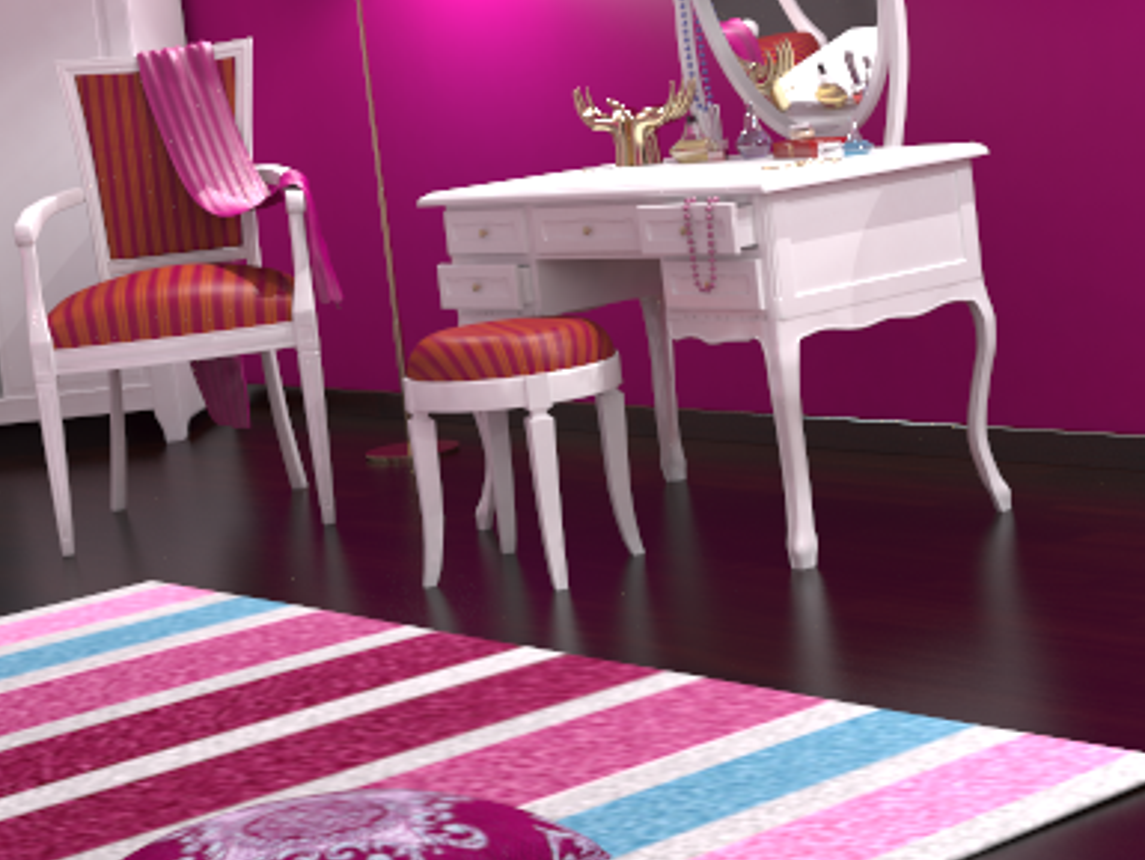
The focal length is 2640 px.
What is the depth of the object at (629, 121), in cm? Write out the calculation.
Edge pixels: (574, 105), (688, 105)
Physical size ≈ 20.2 cm
Apparent size = 688 − 574 = 114 px
Depth = focal length × physical size / apparent size = 2640 × 20.2 / 114 = 467.8 cm
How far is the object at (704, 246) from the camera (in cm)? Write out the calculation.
Edge pixels: (705, 199), (703, 294)
Physical size ≈ 14.2 cm
Apparent size = √((705 − 703)² + (294 − 199)²) = 95 px
Depth = focal length × physical size / apparent size = 2640 × 14.2 / 95 = 394.6 cm
